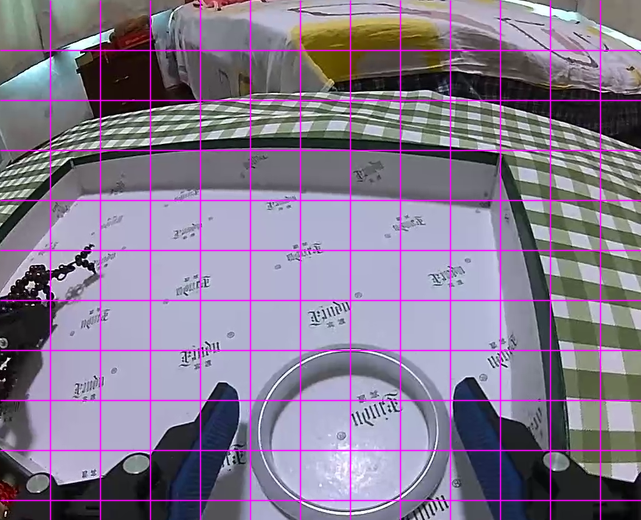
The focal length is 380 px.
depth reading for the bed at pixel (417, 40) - 17.4 inches
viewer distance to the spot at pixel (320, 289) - 6.7 inches
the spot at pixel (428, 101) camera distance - 15.0 inches
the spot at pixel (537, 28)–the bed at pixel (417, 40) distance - 21.1 inches
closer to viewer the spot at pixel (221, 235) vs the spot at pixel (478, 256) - The spot at pixel (478, 256)
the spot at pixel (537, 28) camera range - 26.6 inches
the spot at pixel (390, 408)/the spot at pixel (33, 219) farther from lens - The spot at pixel (33, 219)
